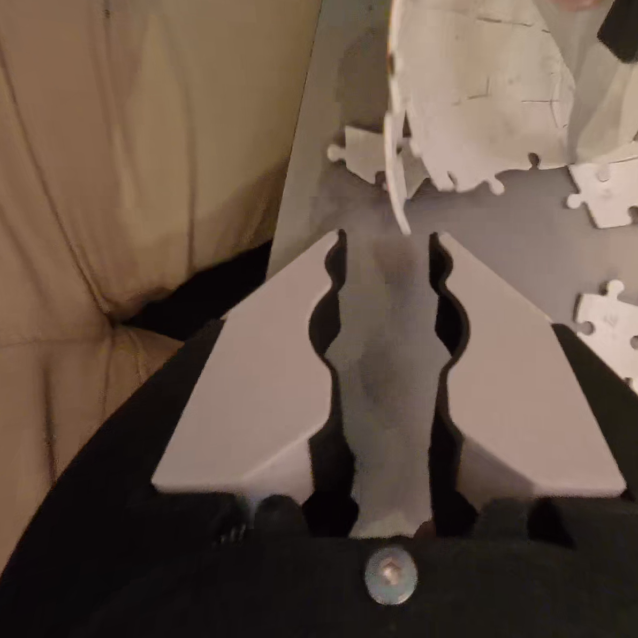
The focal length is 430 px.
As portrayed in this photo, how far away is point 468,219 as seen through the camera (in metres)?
0.160

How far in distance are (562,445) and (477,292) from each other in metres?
0.042

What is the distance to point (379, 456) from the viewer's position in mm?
170

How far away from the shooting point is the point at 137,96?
22.5 centimetres

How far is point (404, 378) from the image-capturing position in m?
0.167

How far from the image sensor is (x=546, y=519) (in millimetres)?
61

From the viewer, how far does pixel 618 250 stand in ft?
0.489

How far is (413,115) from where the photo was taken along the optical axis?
13.3cm

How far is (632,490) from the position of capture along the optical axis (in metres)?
0.059

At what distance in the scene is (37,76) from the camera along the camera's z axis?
0.215m

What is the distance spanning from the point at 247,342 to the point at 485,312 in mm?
52

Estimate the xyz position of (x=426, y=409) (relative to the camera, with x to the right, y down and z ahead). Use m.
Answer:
(0.043, 0.034, 0.166)

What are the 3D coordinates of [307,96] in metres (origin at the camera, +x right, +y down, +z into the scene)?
(-0.003, -0.092, 0.171)

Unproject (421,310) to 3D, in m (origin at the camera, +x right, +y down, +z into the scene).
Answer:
(0.042, -0.004, 0.165)
